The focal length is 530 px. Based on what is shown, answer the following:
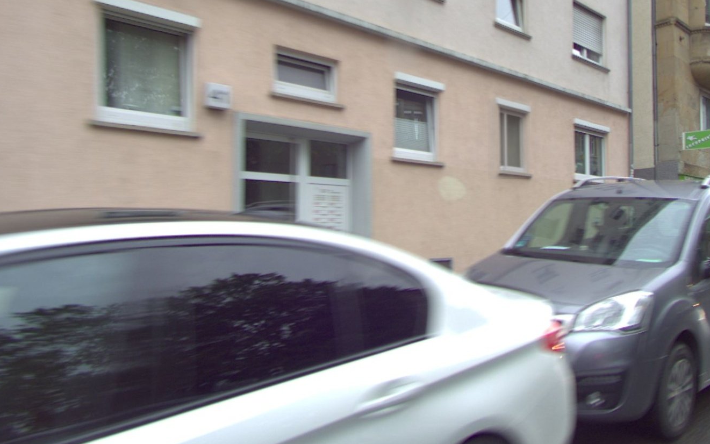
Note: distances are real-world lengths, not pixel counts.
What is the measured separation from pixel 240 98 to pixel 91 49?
1707 millimetres

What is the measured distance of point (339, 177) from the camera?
7.97m

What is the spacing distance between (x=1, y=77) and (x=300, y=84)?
3.43 meters

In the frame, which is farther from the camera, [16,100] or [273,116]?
[273,116]

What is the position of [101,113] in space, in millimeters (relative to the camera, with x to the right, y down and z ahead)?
(-2711, -1129, 5847)

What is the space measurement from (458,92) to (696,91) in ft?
37.6

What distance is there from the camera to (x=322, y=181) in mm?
7788

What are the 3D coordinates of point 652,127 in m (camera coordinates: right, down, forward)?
(9.10, -2.77, 15.77)

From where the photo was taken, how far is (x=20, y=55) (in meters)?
5.32

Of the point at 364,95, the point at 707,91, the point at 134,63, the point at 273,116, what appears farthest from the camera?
the point at 707,91

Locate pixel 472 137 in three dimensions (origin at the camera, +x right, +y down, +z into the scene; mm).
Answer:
(2111, -1460, 9438)

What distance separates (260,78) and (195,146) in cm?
123

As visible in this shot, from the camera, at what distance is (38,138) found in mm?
5418

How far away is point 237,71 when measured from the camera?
6.70 metres

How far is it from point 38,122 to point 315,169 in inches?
176

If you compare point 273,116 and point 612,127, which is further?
point 612,127

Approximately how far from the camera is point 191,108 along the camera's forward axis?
642 centimetres

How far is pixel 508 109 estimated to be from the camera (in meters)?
10.4

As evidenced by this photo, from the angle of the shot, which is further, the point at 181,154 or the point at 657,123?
the point at 657,123

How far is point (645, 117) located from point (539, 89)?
285 inches

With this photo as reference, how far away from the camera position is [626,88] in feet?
43.3

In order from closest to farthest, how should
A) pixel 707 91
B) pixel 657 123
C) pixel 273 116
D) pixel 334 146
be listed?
pixel 273 116, pixel 334 146, pixel 657 123, pixel 707 91

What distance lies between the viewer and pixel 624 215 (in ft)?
17.5
